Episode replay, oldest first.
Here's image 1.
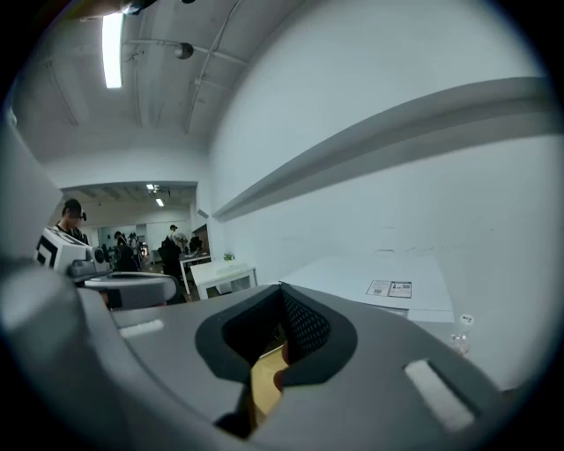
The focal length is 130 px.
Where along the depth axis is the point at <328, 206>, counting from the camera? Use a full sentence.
Seen from the camera, the point at <328, 206> lies at a depth of 2.3 feet.

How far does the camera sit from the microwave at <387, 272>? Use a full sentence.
From where the picture was taken, the microwave at <387, 272> is about 1.0 feet away.

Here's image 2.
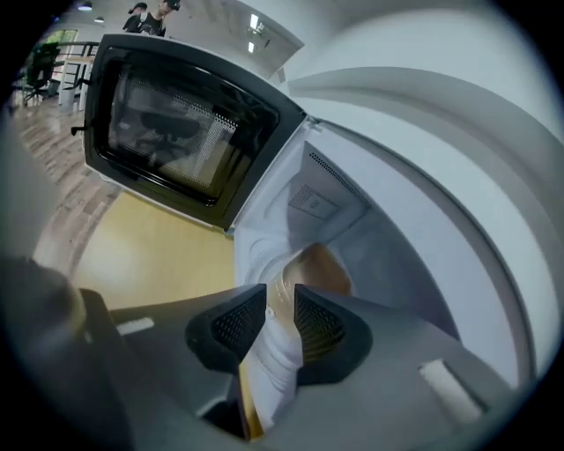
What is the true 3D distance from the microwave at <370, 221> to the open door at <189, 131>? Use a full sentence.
The direct distance between the microwave at <370, 221> and the open door at <189, 131> works out to 1.3 feet.

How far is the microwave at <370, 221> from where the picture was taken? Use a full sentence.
The microwave at <370, 221> has a depth from the camera of 1.0 feet.

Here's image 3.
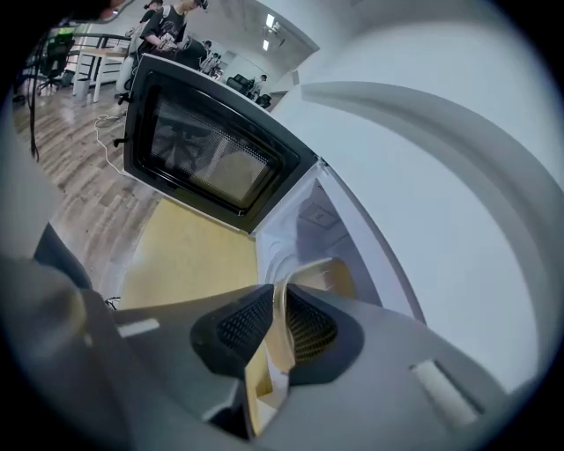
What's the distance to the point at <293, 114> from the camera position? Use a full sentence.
From where the picture was taken, the point at <293, 114> is about 5.0 feet away.

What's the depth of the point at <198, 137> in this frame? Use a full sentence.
The point at <198, 137> appears at a camera distance of 0.6 feet.

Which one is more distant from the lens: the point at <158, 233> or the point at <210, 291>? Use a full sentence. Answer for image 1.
Of the point at <158, 233> and the point at <210, 291>, the more remote from the camera is the point at <158, 233>.

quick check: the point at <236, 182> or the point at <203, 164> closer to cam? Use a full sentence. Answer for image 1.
When the point at <236, 182> and the point at <203, 164> are compared by distance to the camera, the closer is the point at <236, 182>.

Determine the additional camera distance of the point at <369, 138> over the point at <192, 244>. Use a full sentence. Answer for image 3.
The depth gap between the point at <192, 244> and the farther point at <369, 138> is 1.1 feet.

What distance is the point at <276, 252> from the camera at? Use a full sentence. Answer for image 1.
From the look of it, the point at <276, 252> is 3.5 feet from the camera.

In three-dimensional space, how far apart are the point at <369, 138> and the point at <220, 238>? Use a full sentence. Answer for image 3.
In the real scene, the point at <369, 138> and the point at <220, 238> are separated by 2.7 feet, point to point.

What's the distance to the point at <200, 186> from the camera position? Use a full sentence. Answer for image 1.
The picture puts the point at <200, 186> at a depth of 6.7 feet.

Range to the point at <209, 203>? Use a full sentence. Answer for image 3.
In camera coordinates, the point at <209, 203> has a depth of 0.9 feet.

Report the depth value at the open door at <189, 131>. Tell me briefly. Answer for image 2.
The depth of the open door at <189, 131> is 0.5 feet.

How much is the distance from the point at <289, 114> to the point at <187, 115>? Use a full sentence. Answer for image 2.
As the crow flies, the point at <289, 114> to the point at <187, 115> is 0.4 feet.

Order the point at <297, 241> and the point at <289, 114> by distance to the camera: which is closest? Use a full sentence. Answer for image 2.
Between the point at <297, 241> and the point at <289, 114>, the one that comes first in depth is the point at <289, 114>.

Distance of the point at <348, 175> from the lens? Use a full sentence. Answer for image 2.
The distance between the lens and the point at <348, 175> is 0.3 feet.

